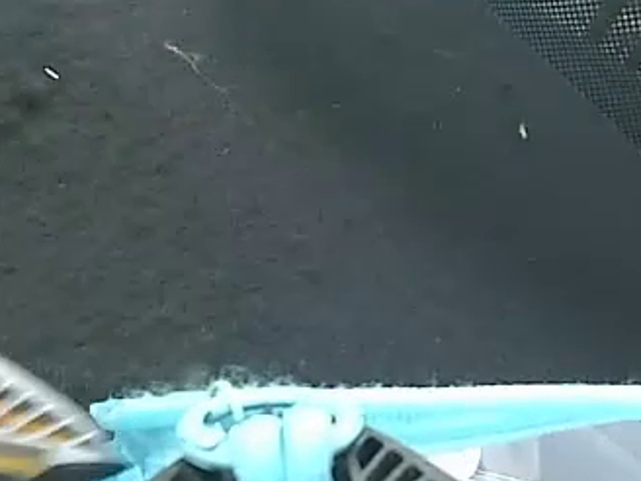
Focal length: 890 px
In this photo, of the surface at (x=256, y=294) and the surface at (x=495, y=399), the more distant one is the surface at (x=256, y=294).
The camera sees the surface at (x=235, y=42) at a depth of 0.449 m.
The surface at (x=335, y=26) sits 0.474 m from the camera.
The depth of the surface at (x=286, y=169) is 0.413 m.
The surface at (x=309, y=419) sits 0.114 m from the camera.
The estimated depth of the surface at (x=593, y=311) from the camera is 0.411 m.
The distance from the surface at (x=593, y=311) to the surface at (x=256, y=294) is 0.160 m.
